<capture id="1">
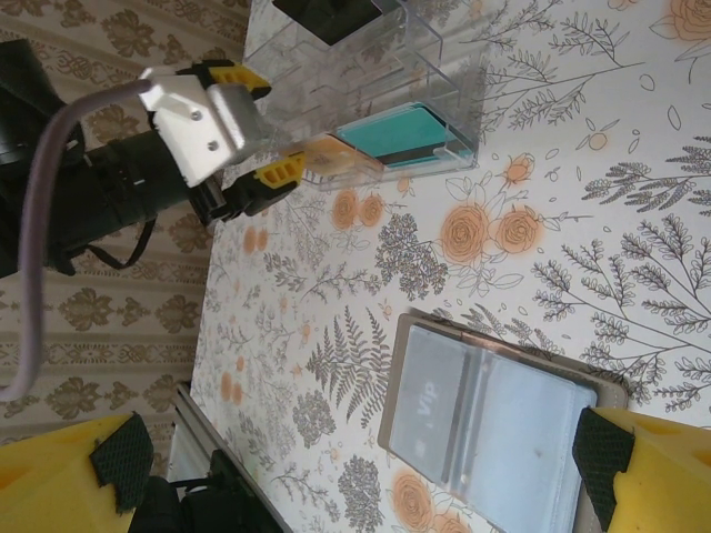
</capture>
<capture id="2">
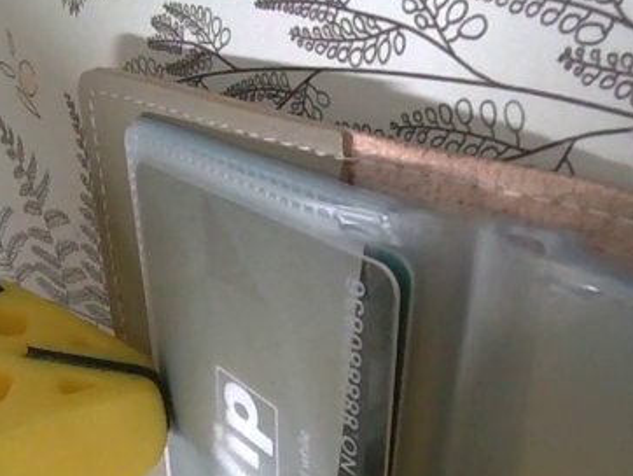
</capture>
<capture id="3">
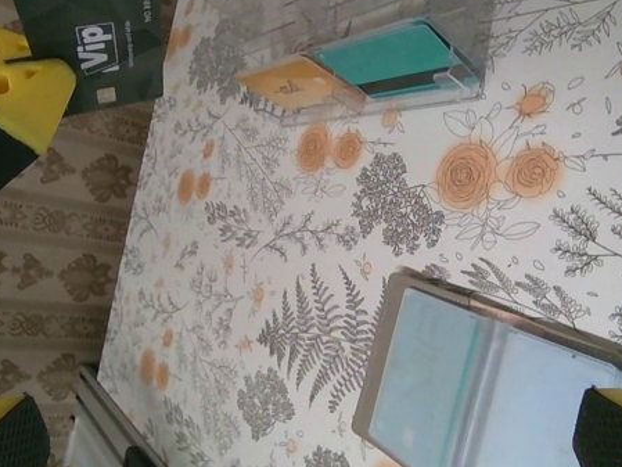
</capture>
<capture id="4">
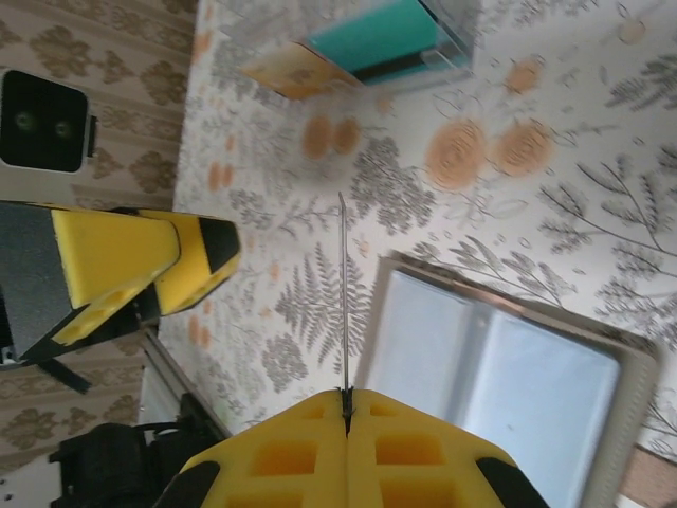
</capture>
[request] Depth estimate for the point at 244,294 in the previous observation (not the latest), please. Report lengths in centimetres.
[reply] About 47.2 cm.
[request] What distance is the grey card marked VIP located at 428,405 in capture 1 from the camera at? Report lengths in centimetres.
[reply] The depth is 29.4 cm.
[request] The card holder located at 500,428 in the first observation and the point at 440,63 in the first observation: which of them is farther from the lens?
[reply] It's the point at 440,63 in the first observation.
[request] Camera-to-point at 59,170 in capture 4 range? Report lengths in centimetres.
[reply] Looks like 19.9 cm.
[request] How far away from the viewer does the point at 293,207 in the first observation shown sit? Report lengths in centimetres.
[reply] Roughly 49.5 cm.
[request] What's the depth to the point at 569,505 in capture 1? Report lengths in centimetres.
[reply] I'd estimate 21.4 cm.
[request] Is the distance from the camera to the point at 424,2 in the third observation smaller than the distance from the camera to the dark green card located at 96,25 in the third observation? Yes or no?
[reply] No
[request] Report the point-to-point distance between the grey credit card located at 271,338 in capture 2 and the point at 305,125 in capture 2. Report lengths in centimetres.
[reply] The distance is about 3.0 cm.
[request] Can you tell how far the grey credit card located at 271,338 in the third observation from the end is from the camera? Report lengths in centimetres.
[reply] It's roughly 9.7 cm from the lens.
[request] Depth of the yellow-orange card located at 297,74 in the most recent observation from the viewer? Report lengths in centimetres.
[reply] The depth is 32.4 cm.
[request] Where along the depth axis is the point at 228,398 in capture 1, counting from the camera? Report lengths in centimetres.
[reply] Around 58.5 cm.
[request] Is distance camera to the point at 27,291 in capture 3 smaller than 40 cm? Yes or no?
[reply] No
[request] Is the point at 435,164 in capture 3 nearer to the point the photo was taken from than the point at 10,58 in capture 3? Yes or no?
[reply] No
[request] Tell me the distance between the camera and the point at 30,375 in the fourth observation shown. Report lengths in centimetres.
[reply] The point at 30,375 in the fourth observation shown sits about 62.2 cm away.
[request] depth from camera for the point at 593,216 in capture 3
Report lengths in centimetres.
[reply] I'd estimate 25.3 cm.
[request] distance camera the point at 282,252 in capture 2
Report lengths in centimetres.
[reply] Close to 9.2 cm.
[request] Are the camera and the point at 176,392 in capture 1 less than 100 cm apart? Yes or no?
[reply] Yes
